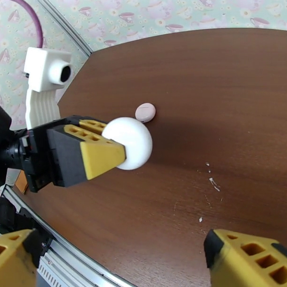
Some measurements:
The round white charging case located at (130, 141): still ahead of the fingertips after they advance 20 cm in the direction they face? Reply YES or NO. NO
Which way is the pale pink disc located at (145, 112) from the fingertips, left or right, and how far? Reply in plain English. Roughly 4.0 cm to the right for the pale pink disc located at (145, 112).
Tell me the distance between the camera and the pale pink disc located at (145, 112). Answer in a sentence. It's about 44.8 cm away.
